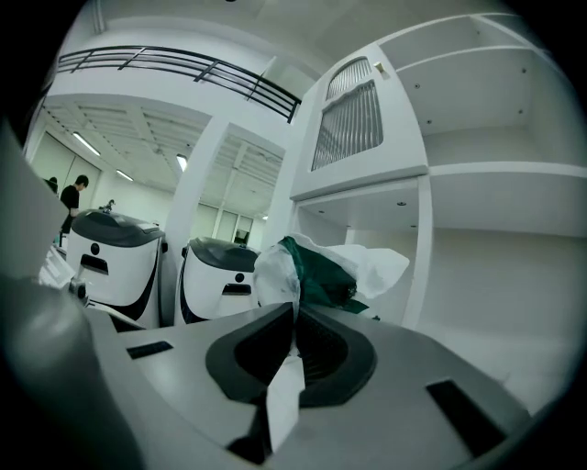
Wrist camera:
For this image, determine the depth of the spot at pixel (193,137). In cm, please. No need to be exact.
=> 160 cm
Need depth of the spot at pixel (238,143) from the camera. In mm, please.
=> 1746 mm
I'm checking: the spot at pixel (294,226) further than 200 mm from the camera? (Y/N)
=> Y
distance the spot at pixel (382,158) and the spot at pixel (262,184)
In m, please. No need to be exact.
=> 3.07 m
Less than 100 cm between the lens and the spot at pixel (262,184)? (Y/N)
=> N
